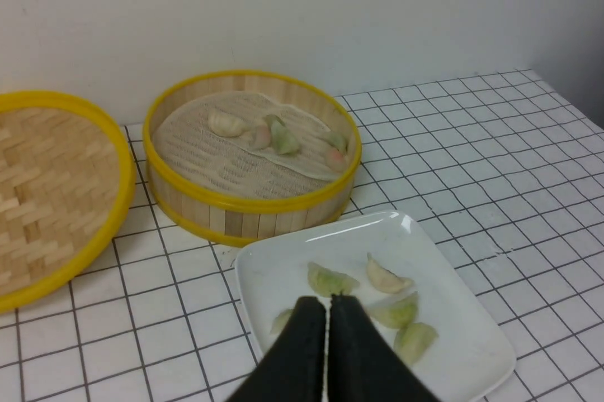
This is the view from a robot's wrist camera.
From this photo, how wide is the steamer basket seen at column 230, row 219?
25.8 centimetres
What's the depth to the steamer basket seen at column 230, row 219?
53.2 centimetres
